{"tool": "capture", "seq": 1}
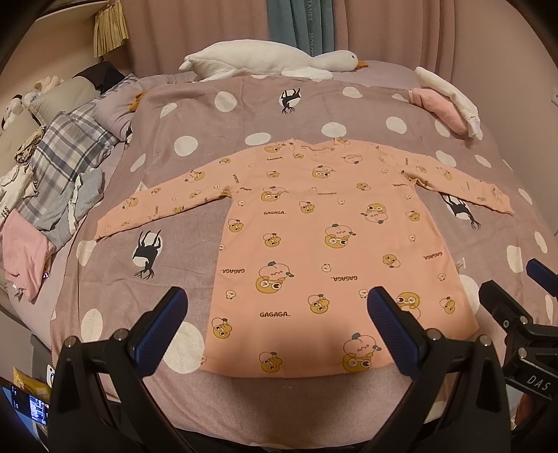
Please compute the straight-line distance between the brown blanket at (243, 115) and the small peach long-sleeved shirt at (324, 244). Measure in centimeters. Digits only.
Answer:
46.1
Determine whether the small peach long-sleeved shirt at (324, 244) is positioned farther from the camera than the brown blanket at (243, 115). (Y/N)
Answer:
N
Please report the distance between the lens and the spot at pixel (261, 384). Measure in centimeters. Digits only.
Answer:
18.6
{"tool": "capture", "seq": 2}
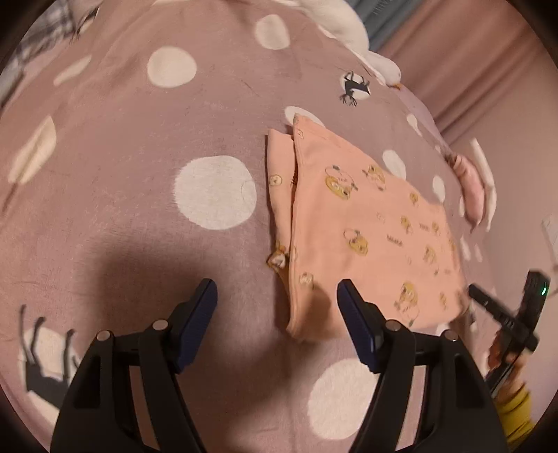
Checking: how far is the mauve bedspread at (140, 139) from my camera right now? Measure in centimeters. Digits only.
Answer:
13.3
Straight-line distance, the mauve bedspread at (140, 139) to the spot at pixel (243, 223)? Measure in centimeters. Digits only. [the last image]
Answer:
11.0
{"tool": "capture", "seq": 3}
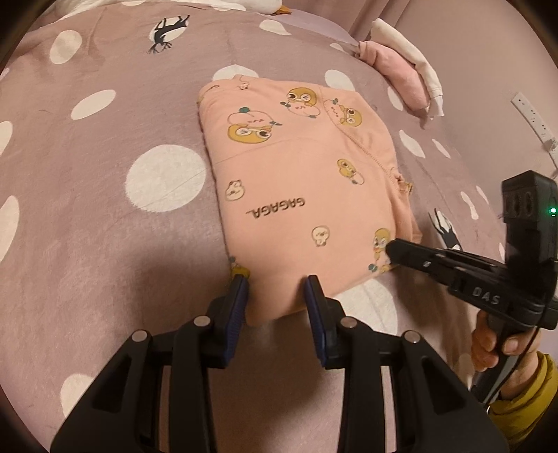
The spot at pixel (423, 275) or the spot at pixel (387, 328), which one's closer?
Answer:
spot at pixel (387, 328)
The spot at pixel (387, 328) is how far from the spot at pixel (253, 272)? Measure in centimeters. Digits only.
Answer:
11.1
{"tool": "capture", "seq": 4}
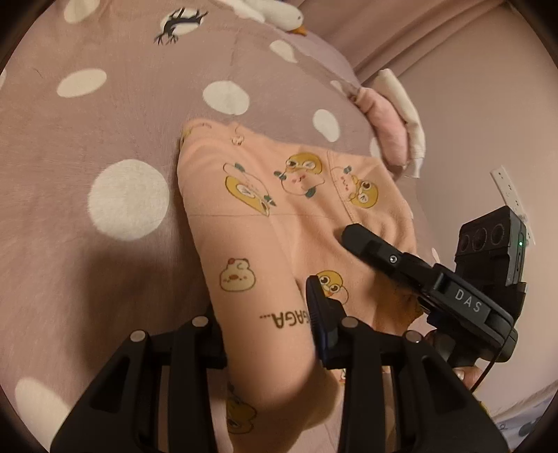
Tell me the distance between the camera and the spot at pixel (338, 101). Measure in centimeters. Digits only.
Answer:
38.3
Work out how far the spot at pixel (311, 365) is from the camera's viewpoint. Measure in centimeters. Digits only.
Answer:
6.5
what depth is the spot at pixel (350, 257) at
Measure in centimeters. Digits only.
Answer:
13.6
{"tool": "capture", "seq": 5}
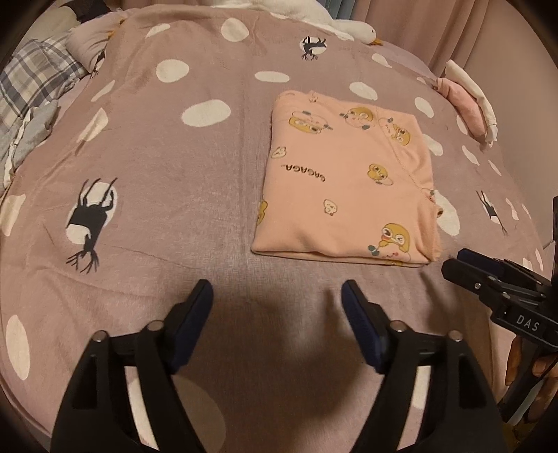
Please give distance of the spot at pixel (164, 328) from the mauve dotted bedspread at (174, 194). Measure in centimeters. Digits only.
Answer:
12.8
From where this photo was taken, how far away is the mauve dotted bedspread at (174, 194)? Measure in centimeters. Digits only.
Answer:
16.7
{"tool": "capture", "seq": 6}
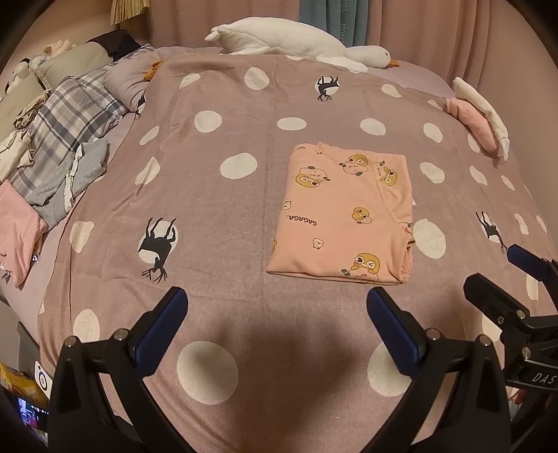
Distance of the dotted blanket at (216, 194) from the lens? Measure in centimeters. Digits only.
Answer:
31.9
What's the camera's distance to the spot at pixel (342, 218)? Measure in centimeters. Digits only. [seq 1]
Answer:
32.7
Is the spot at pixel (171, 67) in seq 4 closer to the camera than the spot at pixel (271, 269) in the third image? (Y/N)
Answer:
N
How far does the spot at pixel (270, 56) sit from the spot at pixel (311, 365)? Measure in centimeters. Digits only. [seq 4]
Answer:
40.5
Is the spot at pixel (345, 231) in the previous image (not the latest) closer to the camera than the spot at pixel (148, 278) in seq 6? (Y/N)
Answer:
Y
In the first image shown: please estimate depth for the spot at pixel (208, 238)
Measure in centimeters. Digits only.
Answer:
32.6
